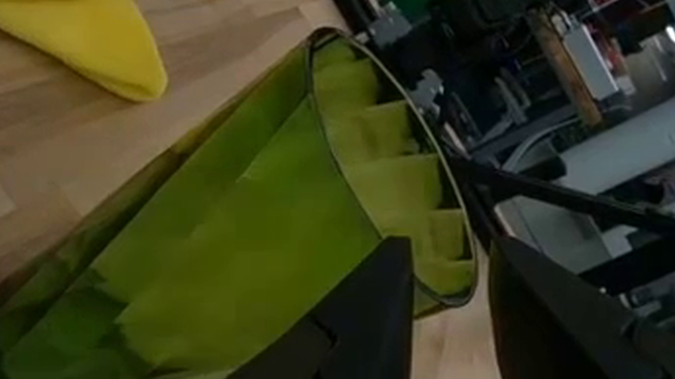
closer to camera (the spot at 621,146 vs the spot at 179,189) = spot at 179,189
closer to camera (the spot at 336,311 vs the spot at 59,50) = spot at 336,311
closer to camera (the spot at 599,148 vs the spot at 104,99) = spot at 104,99
